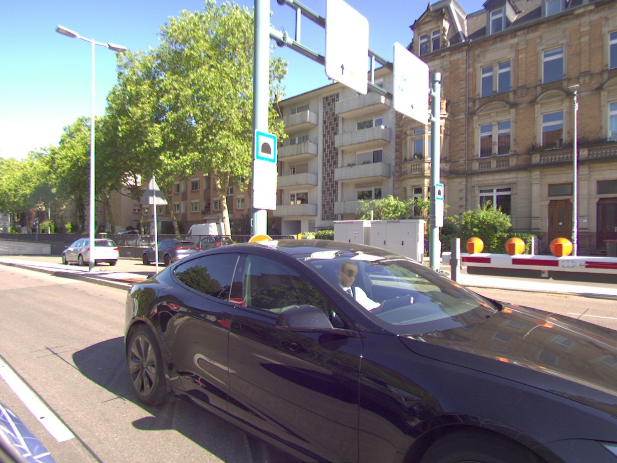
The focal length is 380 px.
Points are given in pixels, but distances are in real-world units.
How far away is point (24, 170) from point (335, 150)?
5849 cm

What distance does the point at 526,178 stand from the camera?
2379 cm

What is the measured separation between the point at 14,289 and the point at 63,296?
2.66 metres

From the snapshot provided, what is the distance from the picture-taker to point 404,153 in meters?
28.3

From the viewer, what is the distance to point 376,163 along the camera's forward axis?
29685mm

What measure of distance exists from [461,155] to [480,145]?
1.39m

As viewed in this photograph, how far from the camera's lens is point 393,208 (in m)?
25.8

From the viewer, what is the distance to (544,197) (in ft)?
75.8

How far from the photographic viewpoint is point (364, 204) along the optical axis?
99.7 feet

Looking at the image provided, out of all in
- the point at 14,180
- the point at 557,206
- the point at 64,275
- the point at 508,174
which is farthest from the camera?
the point at 14,180

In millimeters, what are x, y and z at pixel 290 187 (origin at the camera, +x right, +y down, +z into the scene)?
(-1704, -4226, 38142)

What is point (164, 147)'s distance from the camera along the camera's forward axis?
31813 millimetres

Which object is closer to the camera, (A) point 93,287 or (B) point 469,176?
(A) point 93,287

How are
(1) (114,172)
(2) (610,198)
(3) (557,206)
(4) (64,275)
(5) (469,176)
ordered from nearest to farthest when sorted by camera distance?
(4) (64,275), (2) (610,198), (3) (557,206), (5) (469,176), (1) (114,172)

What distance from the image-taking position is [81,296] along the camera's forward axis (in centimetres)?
940

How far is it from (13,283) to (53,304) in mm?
5695

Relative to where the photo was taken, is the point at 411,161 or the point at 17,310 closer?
the point at 17,310

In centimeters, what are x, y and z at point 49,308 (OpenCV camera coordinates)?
(-515, 150, 777)

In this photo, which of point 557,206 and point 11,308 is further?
point 557,206

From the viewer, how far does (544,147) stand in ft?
74.9

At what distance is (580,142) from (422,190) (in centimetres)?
1253

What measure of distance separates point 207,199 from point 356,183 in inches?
951

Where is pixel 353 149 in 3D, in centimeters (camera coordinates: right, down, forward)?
(390, -681, 3294)
